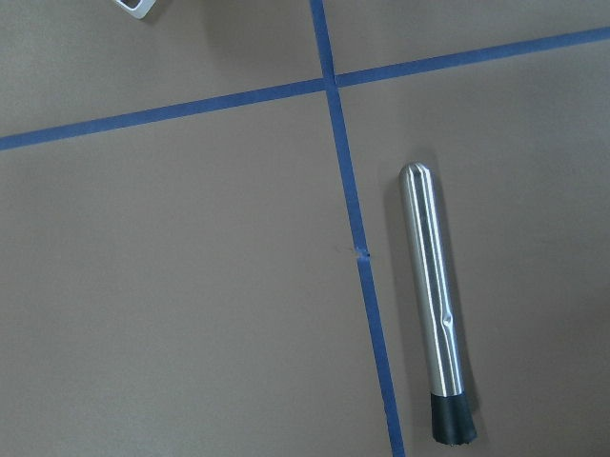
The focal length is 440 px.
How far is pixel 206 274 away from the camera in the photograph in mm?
349

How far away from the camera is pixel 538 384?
0.351 metres

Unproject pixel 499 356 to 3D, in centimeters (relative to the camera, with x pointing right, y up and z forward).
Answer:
(15.4, -10.0, 35.1)

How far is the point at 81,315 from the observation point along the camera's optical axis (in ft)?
1.146

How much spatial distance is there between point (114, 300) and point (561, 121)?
0.379 m

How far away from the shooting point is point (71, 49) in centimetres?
34.5

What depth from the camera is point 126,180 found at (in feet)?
1.140

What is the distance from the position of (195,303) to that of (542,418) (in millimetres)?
291

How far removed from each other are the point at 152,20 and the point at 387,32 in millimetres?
184

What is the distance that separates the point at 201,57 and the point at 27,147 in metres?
0.154

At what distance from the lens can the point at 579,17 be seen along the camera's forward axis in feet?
1.134

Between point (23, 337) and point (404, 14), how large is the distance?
393 mm

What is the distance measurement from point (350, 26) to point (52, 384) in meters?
0.367

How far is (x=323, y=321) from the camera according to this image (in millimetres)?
350

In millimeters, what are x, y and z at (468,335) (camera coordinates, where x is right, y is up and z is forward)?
(129, -83, 351)

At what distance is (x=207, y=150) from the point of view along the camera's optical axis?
13.66 inches

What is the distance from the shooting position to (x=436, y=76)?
1.137ft

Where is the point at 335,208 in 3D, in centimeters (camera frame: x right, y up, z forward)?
(2.4, 1.7, 34.8)
